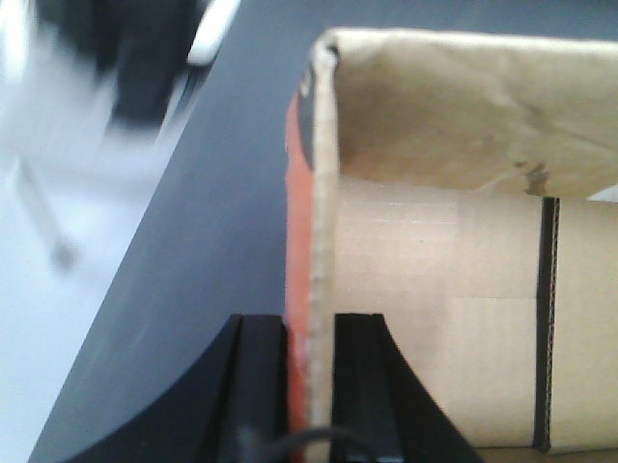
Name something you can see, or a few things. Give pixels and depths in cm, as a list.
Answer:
- upright cardboard wall (323, 193): 9.5 cm

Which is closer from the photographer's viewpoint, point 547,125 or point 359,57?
point 359,57

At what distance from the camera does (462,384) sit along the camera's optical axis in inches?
11.57

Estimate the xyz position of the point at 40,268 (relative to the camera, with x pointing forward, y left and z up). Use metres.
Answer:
(1.362, 0.727, -0.169)

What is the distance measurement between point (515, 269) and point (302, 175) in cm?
24.0

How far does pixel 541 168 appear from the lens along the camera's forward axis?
219 millimetres

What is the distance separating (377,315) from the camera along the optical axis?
10.5cm

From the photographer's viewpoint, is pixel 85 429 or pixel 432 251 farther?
pixel 85 429

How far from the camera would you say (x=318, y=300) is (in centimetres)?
8.8

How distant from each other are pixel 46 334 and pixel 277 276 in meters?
1.107

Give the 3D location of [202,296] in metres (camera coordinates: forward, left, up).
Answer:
(0.467, 0.093, -0.086)

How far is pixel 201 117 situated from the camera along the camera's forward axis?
1.863ft

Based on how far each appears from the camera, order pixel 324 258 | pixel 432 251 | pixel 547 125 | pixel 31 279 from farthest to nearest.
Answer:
1. pixel 31 279
2. pixel 432 251
3. pixel 547 125
4. pixel 324 258

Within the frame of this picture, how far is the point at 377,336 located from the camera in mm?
96

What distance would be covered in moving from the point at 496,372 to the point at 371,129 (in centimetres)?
20.9

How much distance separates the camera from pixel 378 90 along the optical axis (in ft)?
0.426

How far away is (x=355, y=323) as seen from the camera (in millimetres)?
99

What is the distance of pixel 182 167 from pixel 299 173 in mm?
445
